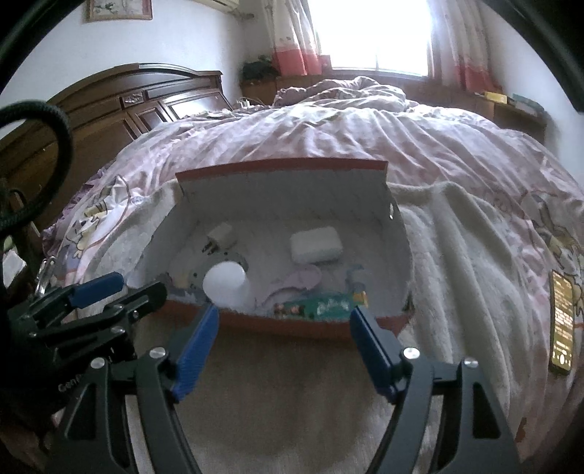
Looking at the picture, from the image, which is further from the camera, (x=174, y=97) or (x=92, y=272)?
(x=174, y=97)

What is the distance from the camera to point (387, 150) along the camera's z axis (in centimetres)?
38.1

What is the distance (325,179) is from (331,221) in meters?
0.062

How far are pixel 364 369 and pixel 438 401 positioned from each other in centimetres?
7.5

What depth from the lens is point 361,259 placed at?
23.7 cm

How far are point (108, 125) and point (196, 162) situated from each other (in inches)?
29.70

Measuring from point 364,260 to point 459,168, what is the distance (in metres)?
0.306

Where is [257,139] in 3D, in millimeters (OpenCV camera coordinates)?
(-63, -282, 520)

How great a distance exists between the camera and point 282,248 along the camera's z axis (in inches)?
10.55

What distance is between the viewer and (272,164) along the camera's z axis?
249 millimetres

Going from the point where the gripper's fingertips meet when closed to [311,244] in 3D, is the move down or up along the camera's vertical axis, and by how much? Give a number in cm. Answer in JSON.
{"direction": "up", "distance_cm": 4.2}

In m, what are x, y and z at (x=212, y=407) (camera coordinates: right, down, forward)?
(-0.061, 0.137, 0.152)

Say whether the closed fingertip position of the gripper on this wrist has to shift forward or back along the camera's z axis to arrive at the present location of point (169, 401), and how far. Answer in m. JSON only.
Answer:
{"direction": "back", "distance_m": 0.079}

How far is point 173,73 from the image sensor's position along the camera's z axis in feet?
3.481

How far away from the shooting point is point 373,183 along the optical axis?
0.768 ft

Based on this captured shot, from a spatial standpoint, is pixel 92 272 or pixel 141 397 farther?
pixel 92 272

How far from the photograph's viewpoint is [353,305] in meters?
0.171

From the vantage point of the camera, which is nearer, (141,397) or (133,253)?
(141,397)

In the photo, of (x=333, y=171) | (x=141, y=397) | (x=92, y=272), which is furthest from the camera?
(x=92, y=272)

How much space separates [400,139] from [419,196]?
0.199m

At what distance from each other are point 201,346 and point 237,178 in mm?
230

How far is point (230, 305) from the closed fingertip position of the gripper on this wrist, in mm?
73

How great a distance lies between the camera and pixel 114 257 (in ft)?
0.972

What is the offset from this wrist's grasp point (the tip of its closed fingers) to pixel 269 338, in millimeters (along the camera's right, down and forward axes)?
(-13, 45, 64)

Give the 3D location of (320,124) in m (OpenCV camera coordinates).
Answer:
(0.095, -0.314, 0.493)

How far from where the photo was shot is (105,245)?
31.7 cm

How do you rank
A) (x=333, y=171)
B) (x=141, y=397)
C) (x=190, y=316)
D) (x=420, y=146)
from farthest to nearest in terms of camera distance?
(x=420, y=146)
(x=333, y=171)
(x=190, y=316)
(x=141, y=397)
